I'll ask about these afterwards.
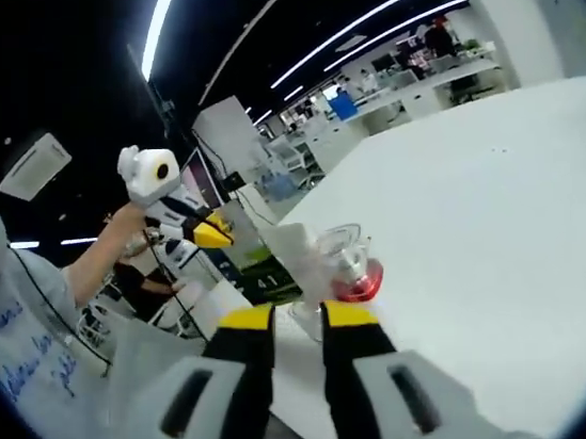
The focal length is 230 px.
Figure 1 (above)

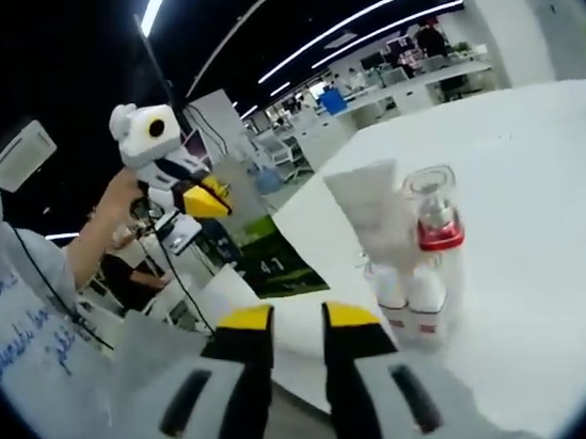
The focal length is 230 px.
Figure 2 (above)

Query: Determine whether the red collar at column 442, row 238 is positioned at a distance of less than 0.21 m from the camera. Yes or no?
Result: Yes.
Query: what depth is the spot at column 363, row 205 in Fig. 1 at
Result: Around 0.54 m.
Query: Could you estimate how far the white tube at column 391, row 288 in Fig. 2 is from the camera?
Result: The depth is 0.15 m.
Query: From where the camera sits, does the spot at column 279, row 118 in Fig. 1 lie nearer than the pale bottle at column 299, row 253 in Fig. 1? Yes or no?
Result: No.
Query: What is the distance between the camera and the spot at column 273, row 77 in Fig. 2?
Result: I'd say 4.92 m.
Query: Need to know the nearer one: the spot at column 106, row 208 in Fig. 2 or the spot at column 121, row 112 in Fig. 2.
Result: It looks like the spot at column 121, row 112 in Fig. 2 is nearer.
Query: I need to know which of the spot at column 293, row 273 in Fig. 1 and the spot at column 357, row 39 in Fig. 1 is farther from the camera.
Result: The spot at column 357, row 39 in Fig. 1 lies farther out.
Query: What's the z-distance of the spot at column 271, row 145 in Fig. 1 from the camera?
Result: Maybe 3.80 m.
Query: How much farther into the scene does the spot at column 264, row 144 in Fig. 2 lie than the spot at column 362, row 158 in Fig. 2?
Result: It's 2.95 m farther away.
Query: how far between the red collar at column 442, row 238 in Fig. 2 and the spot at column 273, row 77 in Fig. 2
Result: Around 6.06 m.
